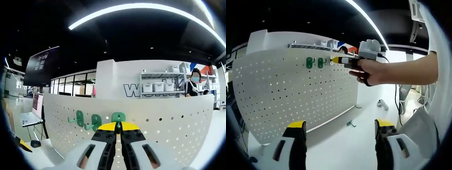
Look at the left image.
please estimate depth for the plate at (169,124)
In meters, please. Digits only. 0.10
please estimate depth for point (68,33)
In meters, please. Digits only. 1.48
please estimate depth for point (174,87)
In meters, please. Digits only. 2.17
please estimate depth for point (69,76)
In meters, please. Digits only. 4.29
please estimate depth for point (130,67)
In meters, please. Digits only. 2.74
please estimate depth for point (112,73)
In meters, please. Digits only. 2.71
